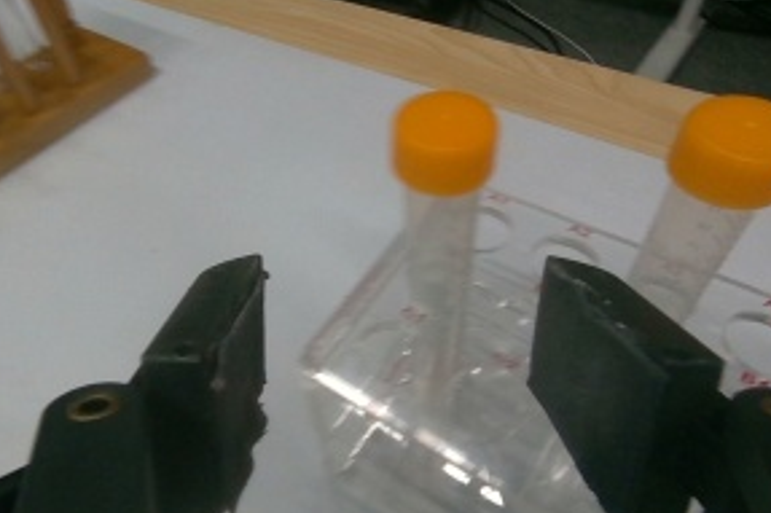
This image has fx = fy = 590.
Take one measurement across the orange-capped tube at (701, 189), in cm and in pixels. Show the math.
True size ≈ 1.9 cm
Edge pixels: (667, 163), (745, 224)
Size in the image = √((745 - 667)² + (224 - 163)²) = 99 px
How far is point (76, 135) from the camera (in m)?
0.324
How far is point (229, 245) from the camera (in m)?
0.261
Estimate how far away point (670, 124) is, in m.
0.322
